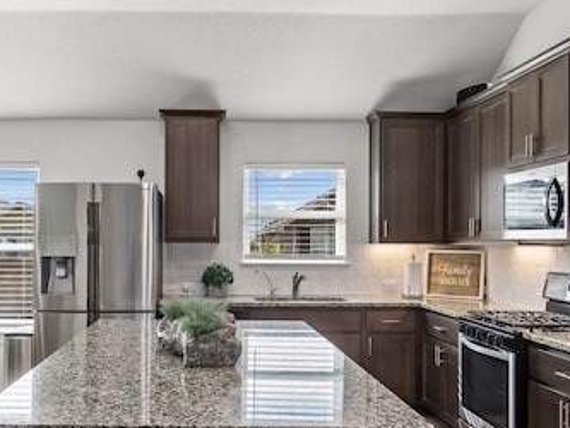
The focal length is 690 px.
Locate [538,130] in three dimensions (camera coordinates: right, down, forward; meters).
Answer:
(1.43, -0.47, 4.14)

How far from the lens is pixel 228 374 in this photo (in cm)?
230

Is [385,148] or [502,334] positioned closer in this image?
[502,334]

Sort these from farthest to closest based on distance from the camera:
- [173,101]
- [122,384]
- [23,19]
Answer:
[173,101] → [23,19] → [122,384]

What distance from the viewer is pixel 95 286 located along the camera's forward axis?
4.76 meters

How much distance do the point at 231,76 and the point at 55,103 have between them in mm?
1475

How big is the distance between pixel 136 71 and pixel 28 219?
164 centimetres

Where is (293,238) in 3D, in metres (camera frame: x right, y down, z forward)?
(0.06, 0.22, 5.98)

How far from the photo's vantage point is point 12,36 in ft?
15.5

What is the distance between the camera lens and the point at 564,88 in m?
3.88

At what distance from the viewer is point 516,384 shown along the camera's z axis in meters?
3.62

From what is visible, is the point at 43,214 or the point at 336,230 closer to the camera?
the point at 43,214

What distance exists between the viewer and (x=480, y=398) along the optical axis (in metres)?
4.03

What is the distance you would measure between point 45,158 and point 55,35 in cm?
129

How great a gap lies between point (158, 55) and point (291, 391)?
3.59 meters

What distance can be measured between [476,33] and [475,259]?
173 cm

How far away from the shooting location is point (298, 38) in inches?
195

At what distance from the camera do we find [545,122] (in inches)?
160

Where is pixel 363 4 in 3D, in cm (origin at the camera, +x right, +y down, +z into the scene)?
(49, -134, 459)

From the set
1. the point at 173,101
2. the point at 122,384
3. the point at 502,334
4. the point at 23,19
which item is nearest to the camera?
the point at 122,384

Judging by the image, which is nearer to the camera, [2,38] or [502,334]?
[502,334]

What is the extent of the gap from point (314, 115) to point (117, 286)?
2.25 meters

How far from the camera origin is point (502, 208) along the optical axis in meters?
4.66
